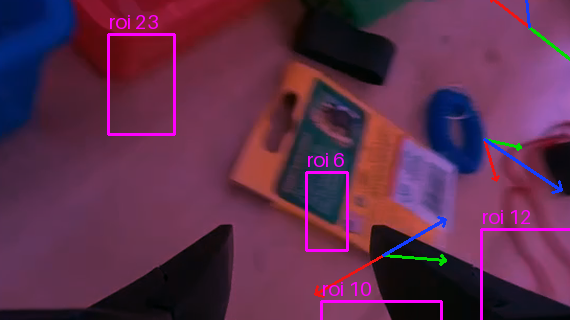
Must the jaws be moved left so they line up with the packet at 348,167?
No
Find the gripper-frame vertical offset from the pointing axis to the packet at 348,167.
Up by 0.7 cm
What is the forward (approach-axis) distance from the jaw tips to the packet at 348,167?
Around 5.0 cm
